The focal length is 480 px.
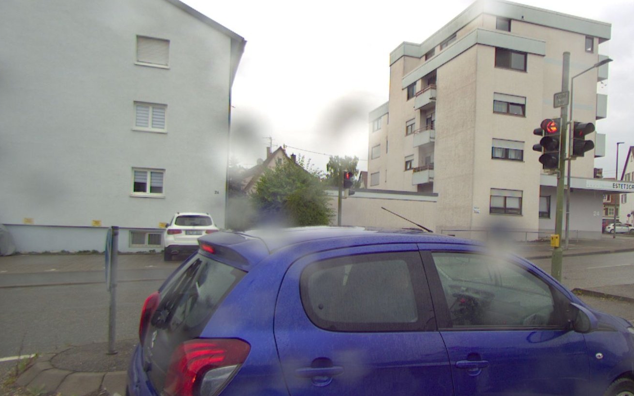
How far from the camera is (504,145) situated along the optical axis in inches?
1150

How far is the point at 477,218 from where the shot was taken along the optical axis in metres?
28.7

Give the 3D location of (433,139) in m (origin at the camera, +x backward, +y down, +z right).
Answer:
(-33.46, -3.98, 8.31)

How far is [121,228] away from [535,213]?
948 inches

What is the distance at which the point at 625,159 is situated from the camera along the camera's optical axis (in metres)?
71.1

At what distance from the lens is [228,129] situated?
21.4m

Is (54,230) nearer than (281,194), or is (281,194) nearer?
(281,194)

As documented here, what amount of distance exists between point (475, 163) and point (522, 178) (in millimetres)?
3601

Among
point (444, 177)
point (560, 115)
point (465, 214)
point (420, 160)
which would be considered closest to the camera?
point (560, 115)

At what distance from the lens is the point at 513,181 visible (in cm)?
2942

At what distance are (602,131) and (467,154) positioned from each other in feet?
41.5

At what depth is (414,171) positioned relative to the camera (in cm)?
3511

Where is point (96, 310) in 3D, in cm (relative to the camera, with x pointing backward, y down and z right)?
(-1964, 435, -877)

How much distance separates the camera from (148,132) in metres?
20.5

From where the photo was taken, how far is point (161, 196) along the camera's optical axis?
809 inches

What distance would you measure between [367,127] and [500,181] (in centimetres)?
2463

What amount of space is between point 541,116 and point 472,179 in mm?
21980

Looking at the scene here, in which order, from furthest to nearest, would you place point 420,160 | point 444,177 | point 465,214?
point 420,160 > point 444,177 > point 465,214

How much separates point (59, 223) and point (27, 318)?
12.1 ft

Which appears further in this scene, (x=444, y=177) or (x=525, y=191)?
(x=444, y=177)

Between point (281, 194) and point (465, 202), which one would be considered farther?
point (465, 202)

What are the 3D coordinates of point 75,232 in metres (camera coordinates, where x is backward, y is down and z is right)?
(-19.77, 1.34, -9.56)

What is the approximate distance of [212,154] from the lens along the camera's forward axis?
21.2 meters
